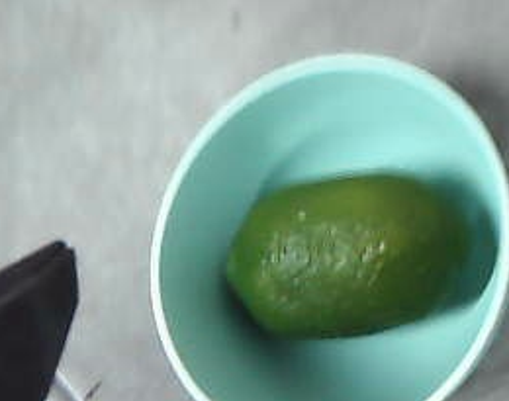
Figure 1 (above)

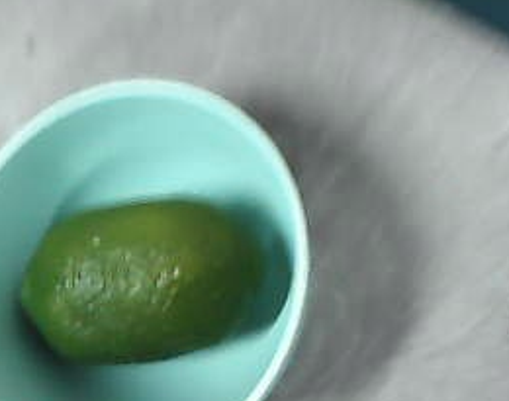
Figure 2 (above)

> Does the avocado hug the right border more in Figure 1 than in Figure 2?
yes
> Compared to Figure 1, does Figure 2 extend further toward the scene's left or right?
right
